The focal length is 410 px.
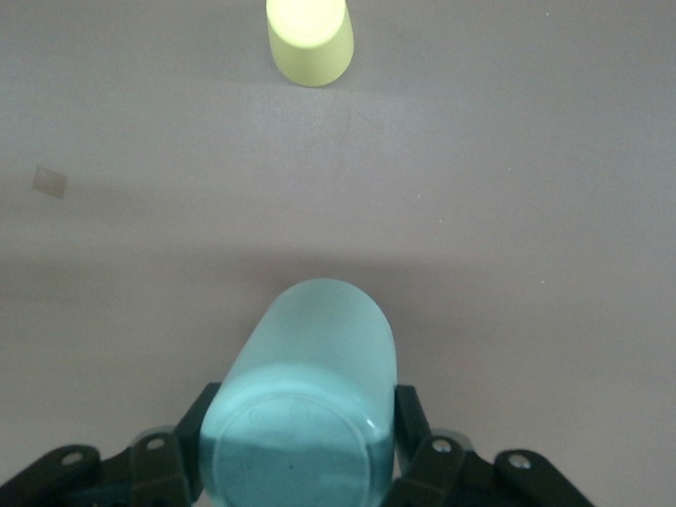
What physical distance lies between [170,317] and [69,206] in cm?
14.5

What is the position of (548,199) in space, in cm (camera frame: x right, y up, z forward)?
(20.4, 5.5, 39.8)

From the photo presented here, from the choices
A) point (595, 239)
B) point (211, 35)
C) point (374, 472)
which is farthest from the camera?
point (595, 239)

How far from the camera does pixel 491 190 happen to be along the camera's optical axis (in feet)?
1.30

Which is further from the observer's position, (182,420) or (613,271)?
(613,271)

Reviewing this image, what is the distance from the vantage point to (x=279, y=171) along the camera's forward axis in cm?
39.1

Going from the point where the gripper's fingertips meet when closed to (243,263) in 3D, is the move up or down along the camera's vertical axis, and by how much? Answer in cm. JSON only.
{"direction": "up", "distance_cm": 5.1}

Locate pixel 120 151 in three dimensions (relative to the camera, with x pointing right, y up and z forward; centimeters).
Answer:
(-20.9, 9.8, 38.5)

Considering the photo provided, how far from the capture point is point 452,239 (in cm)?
40.4

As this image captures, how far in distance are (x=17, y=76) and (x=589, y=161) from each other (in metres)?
0.54

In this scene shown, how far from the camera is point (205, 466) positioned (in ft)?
0.39

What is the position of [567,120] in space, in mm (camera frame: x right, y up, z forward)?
(216, 128, 386)

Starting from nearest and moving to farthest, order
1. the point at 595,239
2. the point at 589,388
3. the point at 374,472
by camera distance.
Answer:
the point at 374,472 → the point at 595,239 → the point at 589,388

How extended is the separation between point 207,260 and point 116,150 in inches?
5.26

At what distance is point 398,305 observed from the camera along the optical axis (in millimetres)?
415

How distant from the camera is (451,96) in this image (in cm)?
38.1

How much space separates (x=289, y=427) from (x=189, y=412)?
39mm

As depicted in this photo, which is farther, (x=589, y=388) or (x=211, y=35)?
(x=589, y=388)

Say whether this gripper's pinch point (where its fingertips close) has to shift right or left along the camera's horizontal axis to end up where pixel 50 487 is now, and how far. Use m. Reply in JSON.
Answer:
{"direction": "left", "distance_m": 0.058}

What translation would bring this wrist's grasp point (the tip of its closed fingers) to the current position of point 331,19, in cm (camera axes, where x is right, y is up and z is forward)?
(0.4, 22.9, 12.8)

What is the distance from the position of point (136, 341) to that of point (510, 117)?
17.00 inches

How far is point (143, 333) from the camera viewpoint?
1.365 ft

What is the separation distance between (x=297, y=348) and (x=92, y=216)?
0.36 metres

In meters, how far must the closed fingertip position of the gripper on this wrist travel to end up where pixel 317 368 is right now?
0.05

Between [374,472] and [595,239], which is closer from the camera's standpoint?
[374,472]

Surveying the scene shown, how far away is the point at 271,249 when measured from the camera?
0.40 meters

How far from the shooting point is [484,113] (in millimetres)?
384
